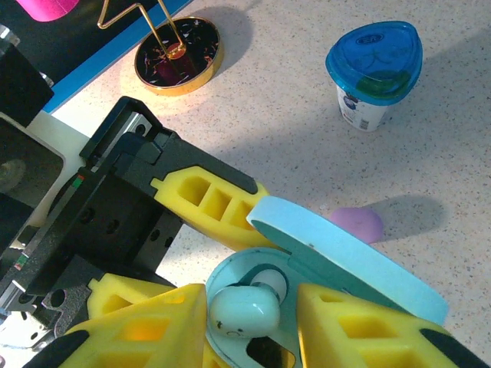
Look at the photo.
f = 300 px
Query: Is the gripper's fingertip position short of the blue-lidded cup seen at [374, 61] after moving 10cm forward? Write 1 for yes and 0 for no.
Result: 1
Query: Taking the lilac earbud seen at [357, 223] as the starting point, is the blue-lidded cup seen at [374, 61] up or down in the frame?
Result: Up
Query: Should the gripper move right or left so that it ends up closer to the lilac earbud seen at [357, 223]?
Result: Right
